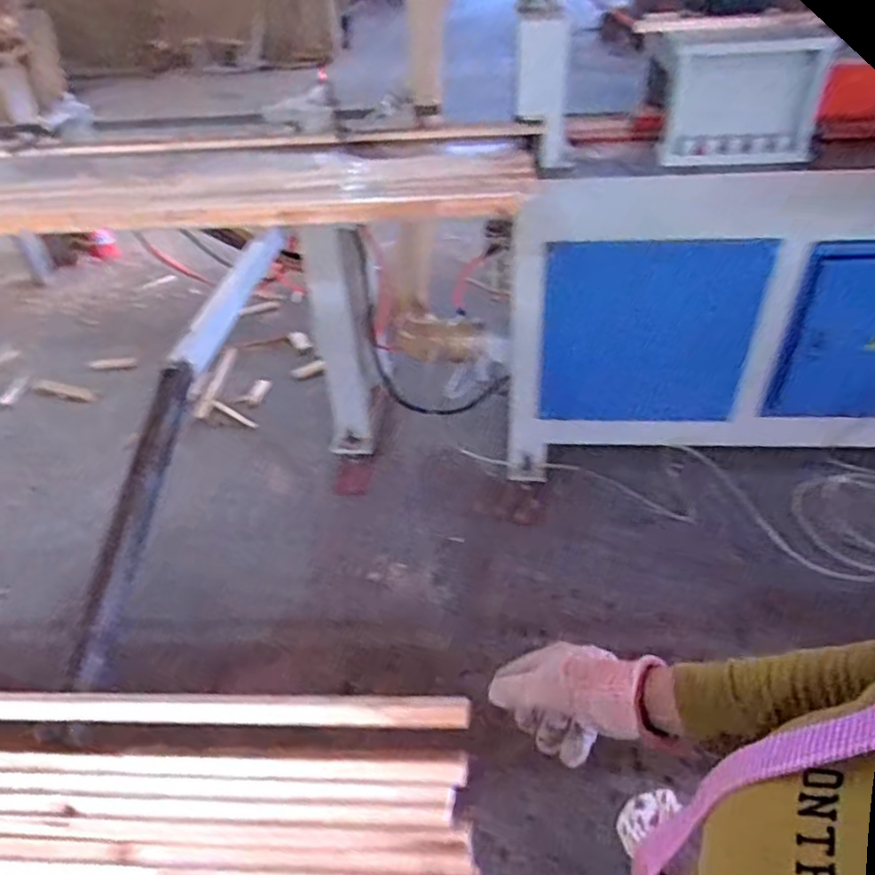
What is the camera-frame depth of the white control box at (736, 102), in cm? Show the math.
Opposite edges: (656, 56), (835, 56)
Actual span across the view ~ 33.6 cm
Apparent span = 835 - 656 = 179 px
Focal length ~ 650 px
Distance = focal length * actual span / apparent span = 650 * 33.6 / 179 = 122.0 cm
